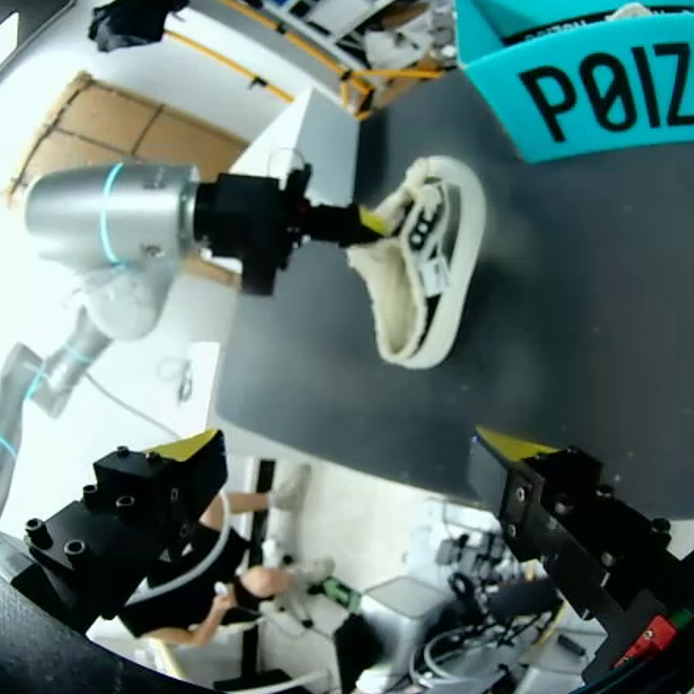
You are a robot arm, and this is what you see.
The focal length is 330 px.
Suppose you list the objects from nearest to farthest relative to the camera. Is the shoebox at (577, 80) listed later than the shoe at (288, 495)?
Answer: no
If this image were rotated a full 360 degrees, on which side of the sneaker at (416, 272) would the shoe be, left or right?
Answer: left
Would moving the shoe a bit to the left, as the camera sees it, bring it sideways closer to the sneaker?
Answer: no
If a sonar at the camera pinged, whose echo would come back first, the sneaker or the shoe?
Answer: the sneaker
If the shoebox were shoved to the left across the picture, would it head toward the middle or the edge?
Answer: the middle
